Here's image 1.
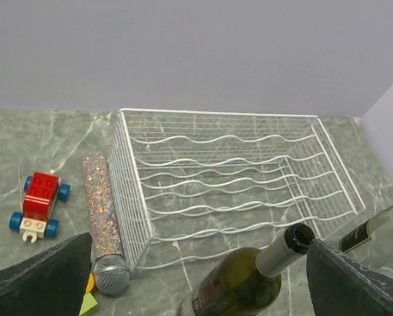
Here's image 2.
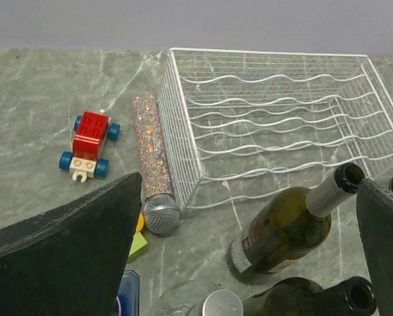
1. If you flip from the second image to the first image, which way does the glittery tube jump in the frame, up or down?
down
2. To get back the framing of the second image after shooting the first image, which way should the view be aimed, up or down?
down
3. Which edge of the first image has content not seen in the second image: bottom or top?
top
